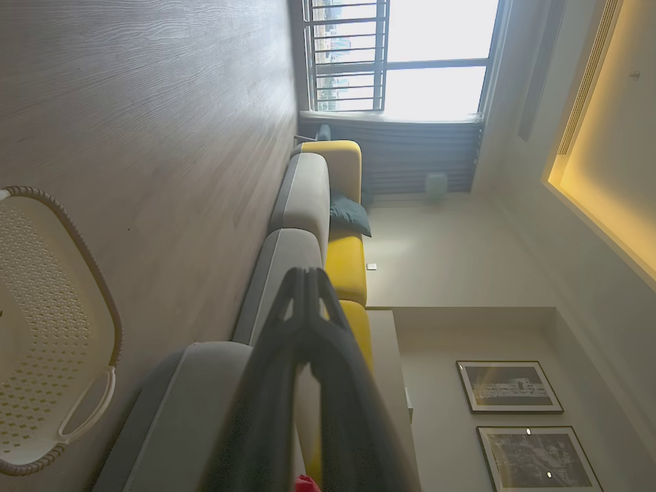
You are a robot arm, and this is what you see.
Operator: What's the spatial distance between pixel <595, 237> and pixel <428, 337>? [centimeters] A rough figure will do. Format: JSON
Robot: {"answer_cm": 146}
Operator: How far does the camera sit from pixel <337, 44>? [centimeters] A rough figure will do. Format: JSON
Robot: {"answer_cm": 329}
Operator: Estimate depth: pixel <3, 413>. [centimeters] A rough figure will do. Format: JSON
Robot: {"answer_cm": 40}
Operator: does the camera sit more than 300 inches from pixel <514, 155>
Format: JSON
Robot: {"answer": false}
